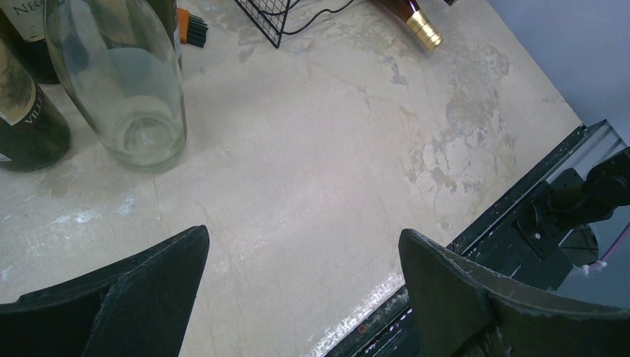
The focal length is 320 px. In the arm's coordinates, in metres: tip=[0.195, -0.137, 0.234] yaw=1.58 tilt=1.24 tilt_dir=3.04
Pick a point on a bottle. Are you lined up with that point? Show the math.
Bottle: at (33, 126)
Going straight down, the gripper lands at: (249, 276)
Offset right in the picture ≈ -0.197 m
Offset up in the picture ≈ 0.109 m
Picture right, in the arm's axes = (cos(yaw), sin(yaw)) = (cos(1.58), sin(1.58)) = (-0.009, 1.000)
Picture up, in the arm's axes = (-sin(yaw), cos(yaw)) = (-1.000, -0.009)
Move = offset right × picture right + offset up × picture up = -0.197 × (-0.009, 1.000) + 0.109 × (-1.000, -0.009) = (-0.107, -0.198) m
Target = tip + move = (0.195, -0.137) + (-0.107, -0.198) = (0.088, -0.335) m
Distance to move = √((-0.107)² + (-0.198)²) = 0.225 m
Lined up (within 0.02 m)? 0.225 ≥ 0.02, so no
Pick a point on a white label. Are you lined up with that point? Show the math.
White label: at (31, 14)
Going straight down, the gripper lands at: (249, 276)
Offset right in the picture ≈ -0.213 m
Offset up in the picture ≈ 0.201 m
Picture right, in the arm's axes = (cos(yaw), sin(yaw)) = (cos(1.58), sin(1.58)) = (-0.009, 1.000)
Picture up, in the arm's axes = (-sin(yaw), cos(yaw)) = (-1.000, -0.009)
Move = offset right × picture right + offset up × picture up = -0.213 × (-0.009, 1.000) + 0.201 × (-1.000, -0.009) = (-0.199, -0.215) m
Target = tip + move = (0.195, -0.137) + (-0.199, -0.215) = (-0.004, -0.352) m
Distance to move = √((-0.199)² + (-0.215)²) = 0.293 m
Lined up (within 0.02 m)? 0.293 ≥ 0.02, so no
